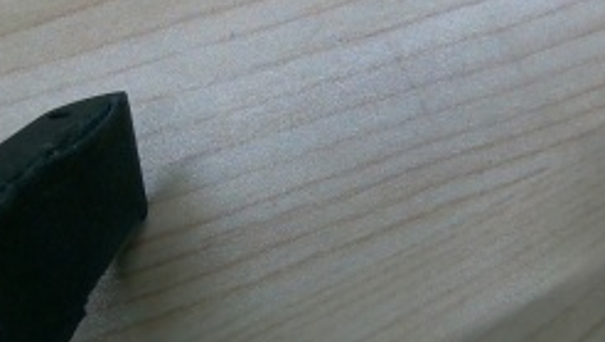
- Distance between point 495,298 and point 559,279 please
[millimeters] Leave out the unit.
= 12
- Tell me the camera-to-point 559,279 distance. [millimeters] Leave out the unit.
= 91
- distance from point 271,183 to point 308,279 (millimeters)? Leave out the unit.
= 19
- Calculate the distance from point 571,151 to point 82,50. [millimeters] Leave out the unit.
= 101
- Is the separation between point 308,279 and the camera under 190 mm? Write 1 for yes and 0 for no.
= 1
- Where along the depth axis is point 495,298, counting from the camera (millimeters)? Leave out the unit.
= 91
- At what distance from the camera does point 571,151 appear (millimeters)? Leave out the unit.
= 97
